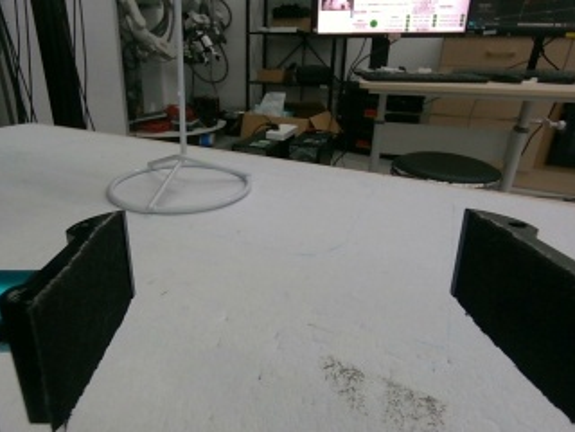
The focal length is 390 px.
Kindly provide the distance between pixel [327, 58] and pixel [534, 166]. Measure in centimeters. Around 160.6 cm.
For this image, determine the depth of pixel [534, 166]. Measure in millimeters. I'd estimate 2328 mm.
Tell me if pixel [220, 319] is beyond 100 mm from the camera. Yep.
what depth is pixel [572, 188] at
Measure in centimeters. Depth: 229.2 cm.
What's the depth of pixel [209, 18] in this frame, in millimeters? Looks like 2801 mm.
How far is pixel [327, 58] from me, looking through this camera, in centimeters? It's 305.8 cm away.
